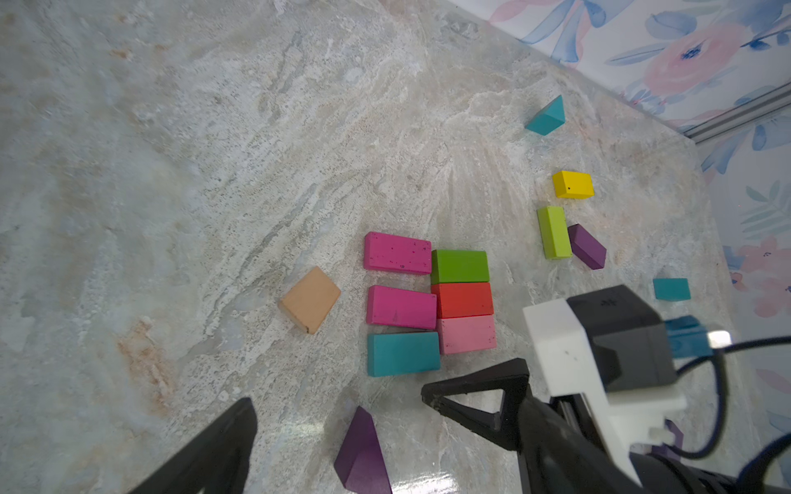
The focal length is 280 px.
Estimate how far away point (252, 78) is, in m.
0.233
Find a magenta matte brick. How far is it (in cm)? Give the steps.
Location: (399, 254)
Opposite edges: (396, 271), (400, 236)
Apparent size = sqrt((400 - 396)^2 + (271 - 236)^2) = 35 px
Real size: about 2.9 cm
Distance from the camera = focal length * real size / apparent size = 280 * 2.9 / 35 = 23.2 cm
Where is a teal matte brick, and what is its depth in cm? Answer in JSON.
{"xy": [399, 352], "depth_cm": 22.3}
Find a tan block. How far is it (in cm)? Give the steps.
Location: (309, 301)
Opposite edges: (296, 284), (326, 315)
Apparent size = sqrt((326 - 296)^2 + (315 - 284)^2) = 43 px
Real size: about 2.9 cm
Distance from the camera = focal length * real size / apparent size = 280 * 2.9 / 43 = 18.9 cm
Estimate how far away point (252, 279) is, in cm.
20.3
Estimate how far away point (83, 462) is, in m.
0.151
